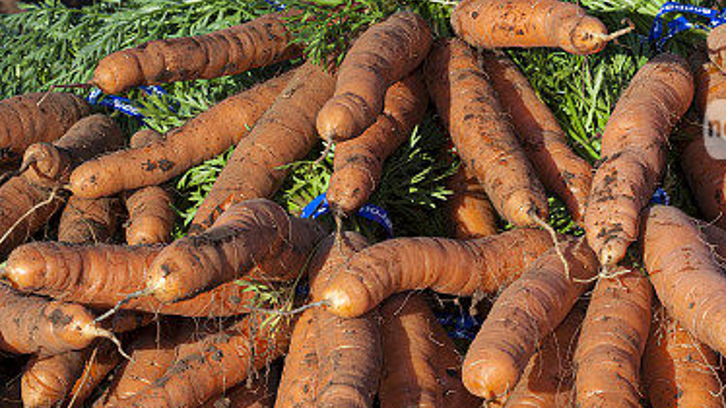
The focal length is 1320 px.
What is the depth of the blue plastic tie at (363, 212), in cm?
275.6
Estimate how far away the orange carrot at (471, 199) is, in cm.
287.3
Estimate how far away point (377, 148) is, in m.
2.699
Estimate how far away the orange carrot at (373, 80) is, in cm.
269.7
